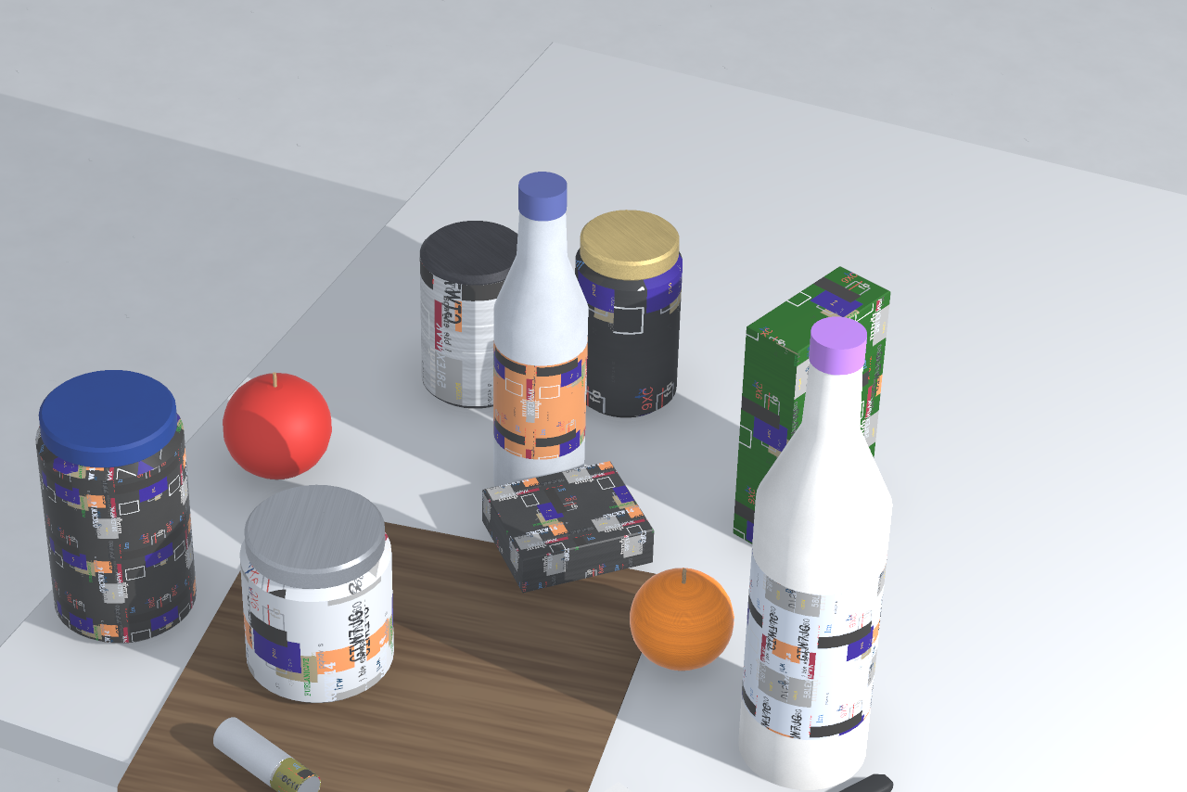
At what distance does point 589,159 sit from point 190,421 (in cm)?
92.2

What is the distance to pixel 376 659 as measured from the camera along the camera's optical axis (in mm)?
1751

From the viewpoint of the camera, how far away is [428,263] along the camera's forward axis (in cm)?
194.4

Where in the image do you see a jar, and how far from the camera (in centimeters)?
[317,594], 170.1 centimeters

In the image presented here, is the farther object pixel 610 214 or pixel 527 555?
pixel 610 214

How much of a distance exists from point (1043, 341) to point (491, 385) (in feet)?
1.314

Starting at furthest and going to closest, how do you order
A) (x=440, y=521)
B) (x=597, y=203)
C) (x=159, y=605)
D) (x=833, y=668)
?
(x=597, y=203) → (x=440, y=521) → (x=159, y=605) → (x=833, y=668)

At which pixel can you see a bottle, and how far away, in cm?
[540, 344], 183.3 cm

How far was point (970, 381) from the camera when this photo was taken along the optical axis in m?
2.034

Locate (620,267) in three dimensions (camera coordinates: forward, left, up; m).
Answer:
(1.915, -0.018, 0.084)

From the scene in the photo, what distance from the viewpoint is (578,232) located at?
217.3cm

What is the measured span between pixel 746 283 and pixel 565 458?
0.954 feet

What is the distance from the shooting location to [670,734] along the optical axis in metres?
1.744

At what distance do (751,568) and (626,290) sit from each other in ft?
1.063

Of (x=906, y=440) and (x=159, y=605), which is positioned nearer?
(x=159, y=605)

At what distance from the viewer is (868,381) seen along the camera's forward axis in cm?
185.8

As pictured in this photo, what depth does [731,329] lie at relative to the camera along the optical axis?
2.078m

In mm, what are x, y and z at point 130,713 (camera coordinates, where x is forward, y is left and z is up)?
(1747, 277, -190)

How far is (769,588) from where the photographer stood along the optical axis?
64.31 inches
